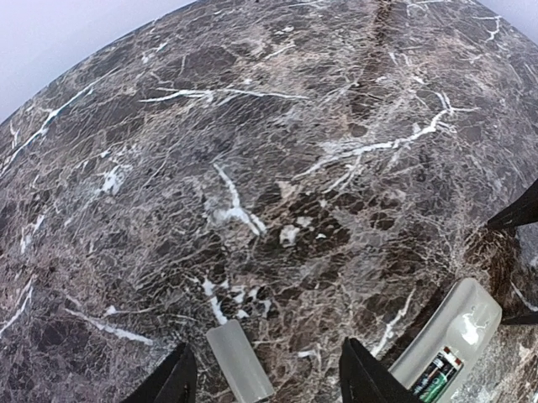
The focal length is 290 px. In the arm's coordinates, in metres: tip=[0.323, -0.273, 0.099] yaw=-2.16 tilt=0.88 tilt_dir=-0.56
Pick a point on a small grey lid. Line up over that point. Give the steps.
Small grey lid: pixel (250, 386)
Going straight down, the gripper lands at: (274, 346)
Error right in the picture ≈ -0.015 m
Error up in the picture ≈ -0.026 m
Picture right, in the arm's axes = (cos(yaw), sin(yaw)) = (cos(-2.16), sin(-2.16)) = (-0.556, -0.831)
Picture up, in the arm's axes = (-sin(yaw), cos(yaw)) = (0.831, -0.556)
Move = error right × picture right + error up × picture up = -0.015 × (-0.556, -0.831) + (-0.026) × (0.831, -0.556) = (-0.013, 0.027) m
Goal = tip + move = (0.323, -0.273) + (-0.013, 0.027) = (0.310, -0.246) m
Length of the move = √((-0.013)² + 0.027²) = 0.030 m
Lined up before moving (within 0.02 m)? 0.030 ≥ 0.02, so no
